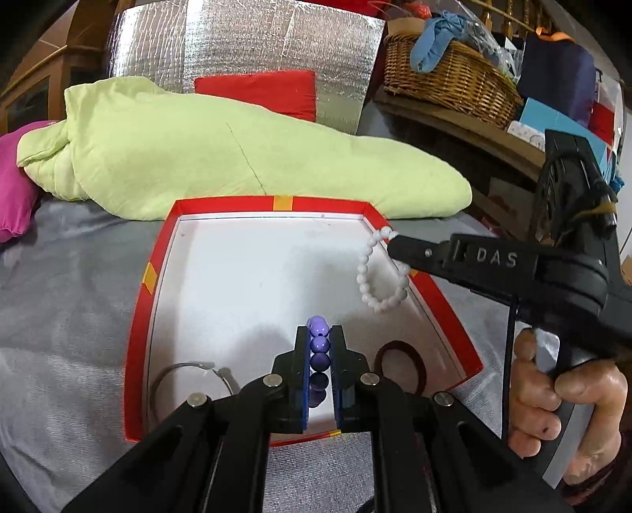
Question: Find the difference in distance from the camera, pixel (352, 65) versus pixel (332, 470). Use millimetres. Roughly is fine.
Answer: Around 519 millimeters.

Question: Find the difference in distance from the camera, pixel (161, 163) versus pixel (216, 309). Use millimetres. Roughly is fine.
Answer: Around 45 millimeters.

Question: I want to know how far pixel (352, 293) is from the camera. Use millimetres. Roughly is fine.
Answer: Around 230 millimeters.

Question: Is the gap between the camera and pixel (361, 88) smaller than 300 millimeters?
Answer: No.

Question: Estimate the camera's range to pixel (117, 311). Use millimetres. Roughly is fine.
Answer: Around 169 millimeters.

